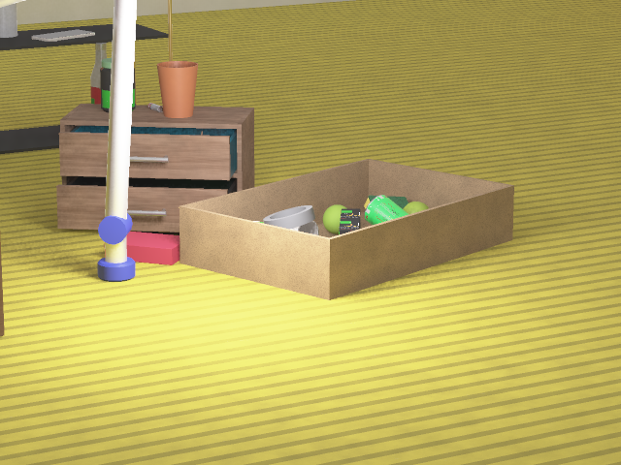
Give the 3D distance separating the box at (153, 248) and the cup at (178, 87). 1.5 ft.
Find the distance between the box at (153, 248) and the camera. 12.7 ft.
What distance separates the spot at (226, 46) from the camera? 21.7 ft.
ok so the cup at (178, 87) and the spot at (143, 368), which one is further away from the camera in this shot The cup at (178, 87).
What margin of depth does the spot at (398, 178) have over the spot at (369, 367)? 3.2 ft.
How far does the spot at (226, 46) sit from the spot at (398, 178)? 8.1 ft.
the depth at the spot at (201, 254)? 12.6 ft.
